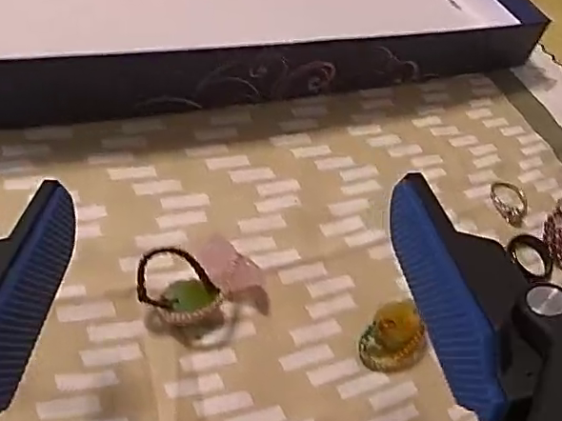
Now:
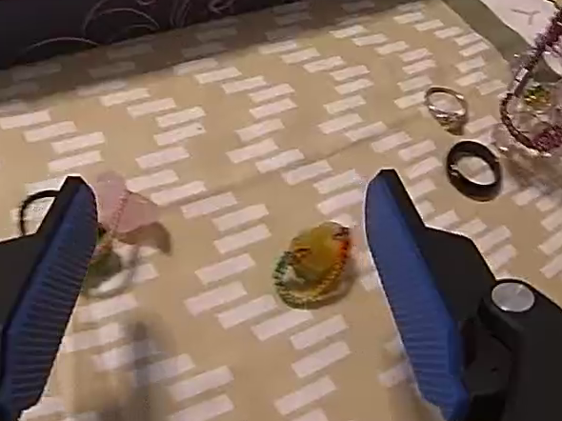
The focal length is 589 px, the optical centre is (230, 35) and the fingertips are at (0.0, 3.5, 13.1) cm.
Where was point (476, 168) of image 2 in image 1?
[531, 259]
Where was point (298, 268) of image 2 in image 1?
[381, 336]
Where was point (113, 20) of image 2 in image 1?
[223, 88]
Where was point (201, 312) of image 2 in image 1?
[293, 370]
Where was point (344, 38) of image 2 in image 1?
[422, 127]
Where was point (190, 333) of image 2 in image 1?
[283, 388]
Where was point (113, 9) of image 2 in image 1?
[225, 78]
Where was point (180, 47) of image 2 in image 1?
[277, 120]
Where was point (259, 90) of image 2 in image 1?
[348, 169]
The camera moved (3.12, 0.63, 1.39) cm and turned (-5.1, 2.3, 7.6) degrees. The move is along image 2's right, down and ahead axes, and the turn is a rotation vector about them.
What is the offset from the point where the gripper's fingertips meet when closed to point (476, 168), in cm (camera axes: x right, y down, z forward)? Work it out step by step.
In image 1: (531, 259)
Lens distortion: too large to triangulate
Estimated depth: about 19.4 cm
Right of the camera: about 8.8 cm
Down from the camera: about 4.8 cm
From the fingertips = (right, down, depth) - fingertips = (8.8, 4.8, 19.4) - (0.0, 3.5, 13.1) = (8.8, 1.3, 6.3) cm
Between the fingers? no
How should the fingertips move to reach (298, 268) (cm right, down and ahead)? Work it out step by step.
In image 1: (381, 336)
Lens distortion: too large to triangulate
Estimated depth: about 14.8 cm
Right of the camera: about 1.8 cm
Down from the camera: about 6.2 cm
From the fingertips = (right, down, depth) - fingertips = (1.8, 6.2, 14.8) - (0.0, 3.5, 13.1) = (1.8, 2.7, 1.7) cm
Between the fingers? no
